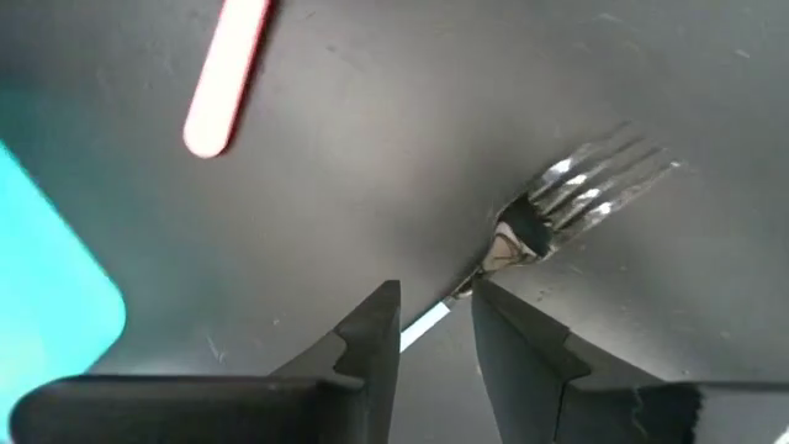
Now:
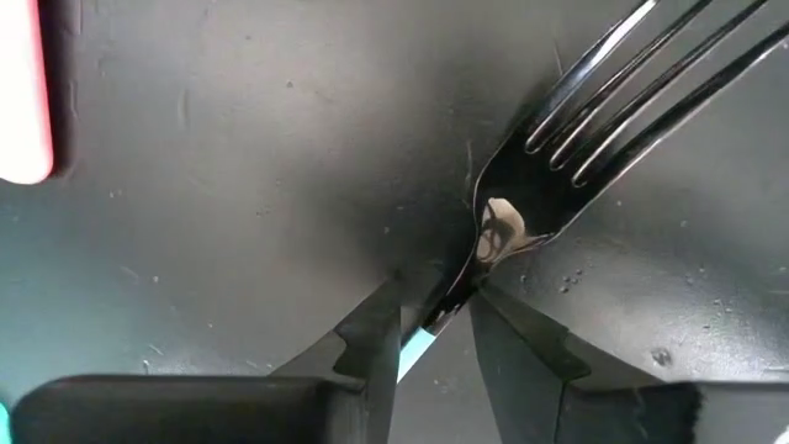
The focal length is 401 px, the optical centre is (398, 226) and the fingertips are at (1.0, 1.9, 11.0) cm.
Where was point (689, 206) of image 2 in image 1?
[628, 256]
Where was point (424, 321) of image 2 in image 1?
[445, 296]
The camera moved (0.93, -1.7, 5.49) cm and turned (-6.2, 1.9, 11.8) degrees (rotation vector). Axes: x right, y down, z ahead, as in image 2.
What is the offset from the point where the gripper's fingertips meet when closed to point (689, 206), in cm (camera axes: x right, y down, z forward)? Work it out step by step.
Same point in image 1: (628, 256)
Lens distortion: small
Without the rotation = (628, 256) rotated by (6.2, -1.9, -11.8) degrees = (608, 167)
Shift in x = 608 - 689 = -81 px
Pixels from centre = 608 - 398 = 210 px
Depth = (focal length · move right - pixels from centre · move ahead) / shift = (401 · 0.93 - 210 · 5.49) / (-81) = (372.93 - 1152.9) / (-81) = -779.97 / (-81) = 9.6 cm
Right of the camera = (x - centre x) · depth / focal length = (689 - 398) · 9.6 / 401 = 7.0 cm
Down from the camera = (y - centre y) · depth / focal length = (206 - 226) · 9.6 / 401 = -0.5 cm
From the fingertips = (right, down, depth) - fingertips = (7.0, -0.5, 9.6) - (1.0, 1.9, 11.0) = (6.0, -2.4, -1.4) cm
Between the fingers? no
